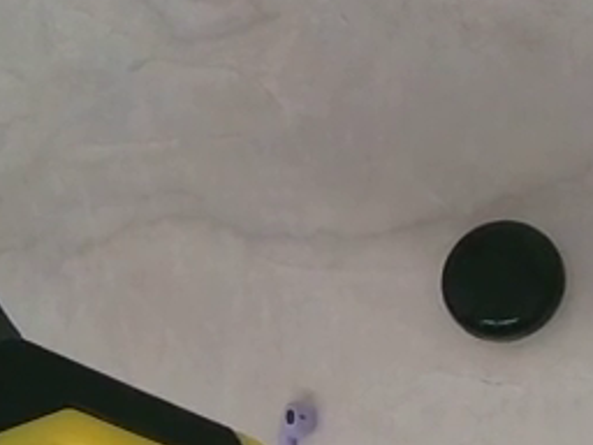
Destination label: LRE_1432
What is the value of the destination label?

LRE_1432

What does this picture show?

A pale, marble-like surface with a round, glossy black object on the right, a small purple item that looks like an earbud at the bottom, and part of a black and yellow object in the lower left corner.

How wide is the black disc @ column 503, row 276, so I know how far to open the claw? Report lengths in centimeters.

~4.7 centimeters

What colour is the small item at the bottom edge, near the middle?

Light purple

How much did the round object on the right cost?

I can't tell its price from the photo.

